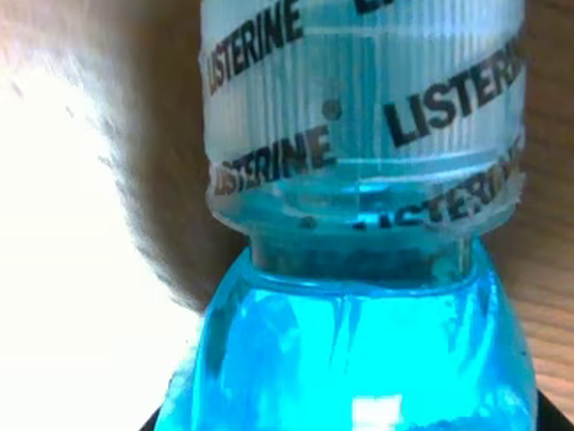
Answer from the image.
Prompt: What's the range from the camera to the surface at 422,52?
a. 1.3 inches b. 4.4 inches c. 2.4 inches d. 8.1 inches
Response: c

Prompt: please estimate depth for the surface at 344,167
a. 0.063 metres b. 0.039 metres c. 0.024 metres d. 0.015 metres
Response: a

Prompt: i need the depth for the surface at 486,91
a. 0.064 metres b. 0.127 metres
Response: a

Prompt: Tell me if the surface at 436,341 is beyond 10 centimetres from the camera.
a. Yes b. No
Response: b

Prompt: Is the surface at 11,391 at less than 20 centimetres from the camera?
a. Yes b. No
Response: a

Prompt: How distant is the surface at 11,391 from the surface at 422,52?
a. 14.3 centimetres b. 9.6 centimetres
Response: b

